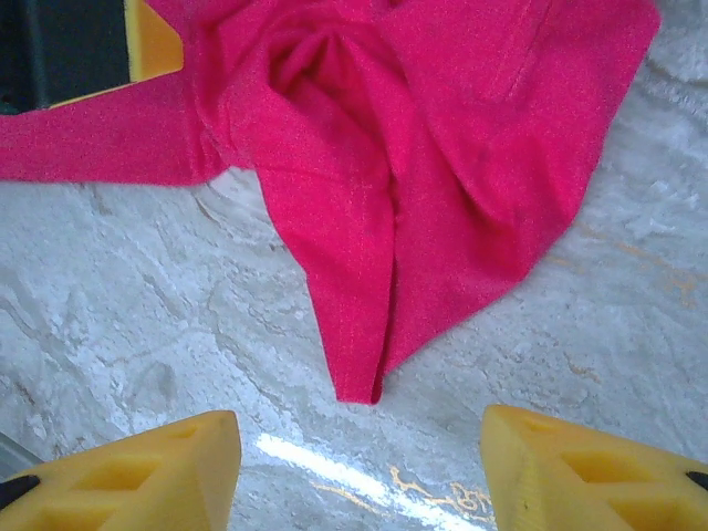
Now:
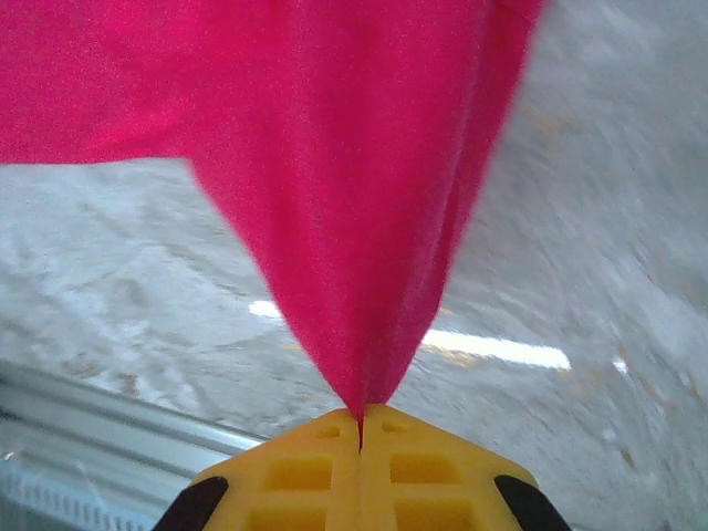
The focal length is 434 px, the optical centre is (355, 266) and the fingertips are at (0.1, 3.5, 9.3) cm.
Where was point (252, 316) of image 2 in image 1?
[292, 436]
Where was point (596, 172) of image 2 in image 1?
out of view
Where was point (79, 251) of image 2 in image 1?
[124, 323]
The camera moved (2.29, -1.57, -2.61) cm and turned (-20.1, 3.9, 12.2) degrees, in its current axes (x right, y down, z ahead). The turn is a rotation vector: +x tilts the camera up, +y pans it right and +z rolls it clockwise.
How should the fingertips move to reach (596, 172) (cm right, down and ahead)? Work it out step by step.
Match in image 1: out of view, so can't triangulate
Estimated depth ≈ 17.8 cm
Right of the camera = (x - centre x) · depth / focal length = (596 - 355) · 17.8 / 434 = 9.9 cm
Down from the camera = (y - centre y) · depth / focal length = (172 - 266) · 17.8 / 434 = -3.9 cm
From the fingertips = (right, down, depth) - fingertips = (9.9, -3.9, 17.8) - (0.1, 3.5, 9.3) = (9.8, -7.4, 8.5) cm
Between the fingers? no
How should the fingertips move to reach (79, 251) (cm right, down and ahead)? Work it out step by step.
Match in image 1: (124, 323)
Lens distortion: small
Without the rotation = (124, 323) rotated by (20.1, -3.9, -12.2) degrees = (87, 223)
Shift in y = 223 - 251 = -28 px
Pixels from centre = 223 - 266 = -43 px
Depth = (focal length · move down - pixels from centre · move ahead) / shift = (434 · (-1.57) - (-43) · (-2.61)) / (-28) = (-681.38 - 112.23) / (-28) = -793.61 / (-28) = 28.3 cm
Right of the camera ≈ -18.3 cm
Down from the camera ≈ -1.0 cm
From the fingertips = (right, down, depth) - fingertips = (-18.3, -1.0, 28.3) - (0.1, 3.5, 9.3) = (-18.4, -4.5, 19.0) cm
Between the fingers? no
